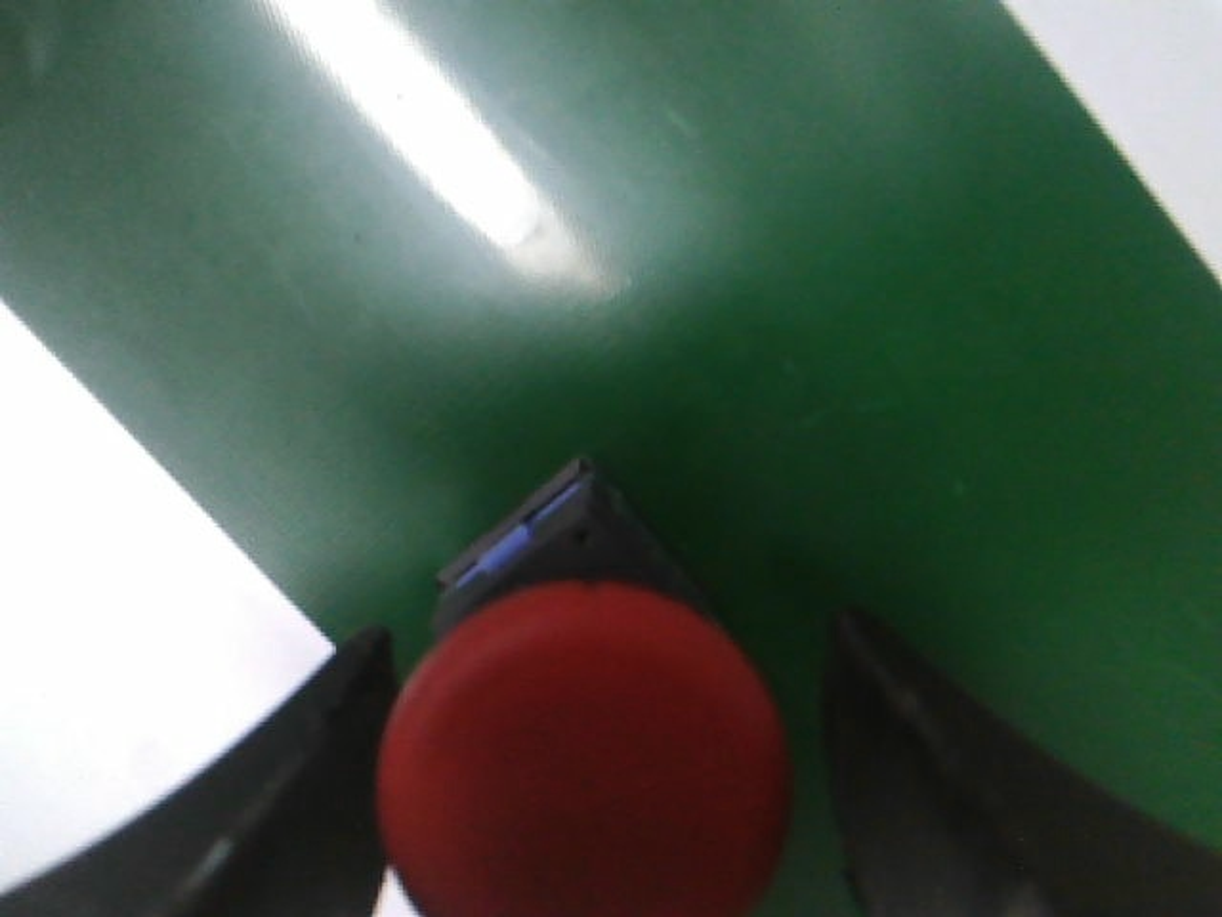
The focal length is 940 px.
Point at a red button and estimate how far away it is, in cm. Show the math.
Position in the image: (587, 763)
Opposite edges: (382, 749), (785, 749)
Apparent size = 785 - 382 = 403 px
Real size ~ 4.0 cm
Depth = focal length * real size / apparent size = 940 * 4.0 / 403 = 9.3 cm
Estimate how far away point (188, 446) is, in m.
0.155
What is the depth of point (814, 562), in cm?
15.9
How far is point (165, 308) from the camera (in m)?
0.154
